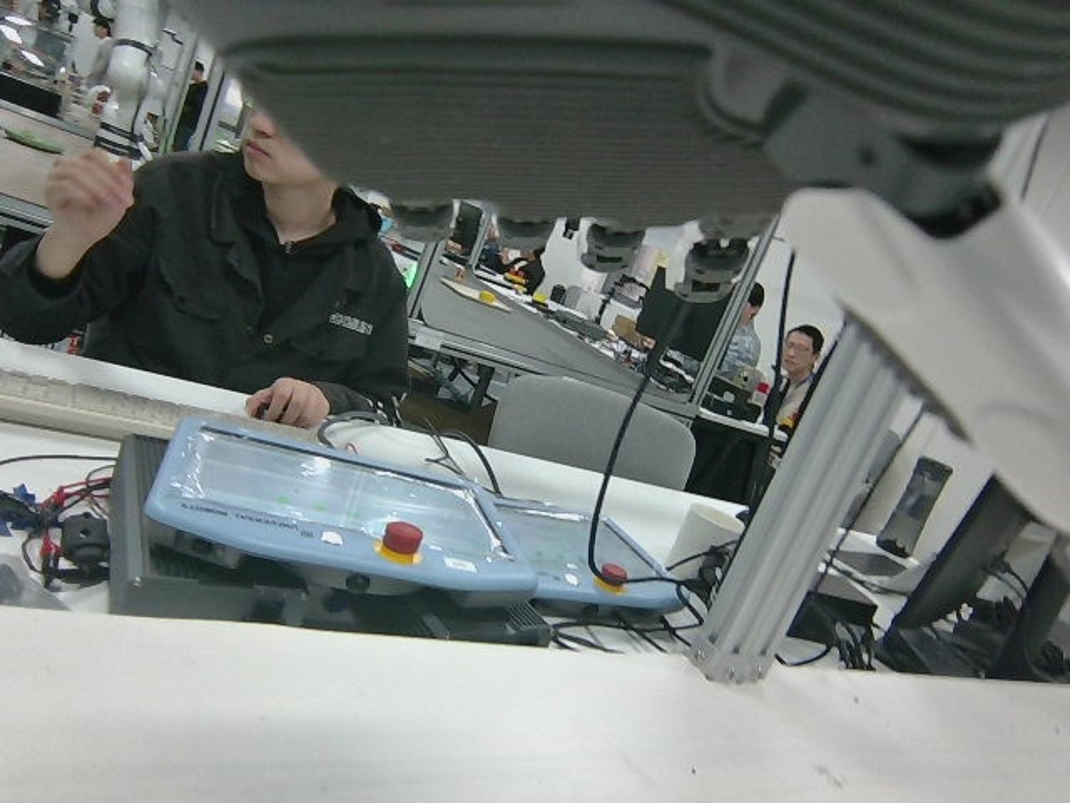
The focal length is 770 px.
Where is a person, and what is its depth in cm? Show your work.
Location: (219, 283)
Endpoints: (46, 194), (404, 308)
Span in pixels = √((404 − 46)² + (308 − 194)²) = 376 px
True span ≈ 57.7 cm
Distance from the camera = focal length × true span ÷ span in pixels = 770 × 57.7 ÷ 376 = 118.2 cm
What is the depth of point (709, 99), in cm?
8.2
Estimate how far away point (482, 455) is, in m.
1.150
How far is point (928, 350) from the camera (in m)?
0.105
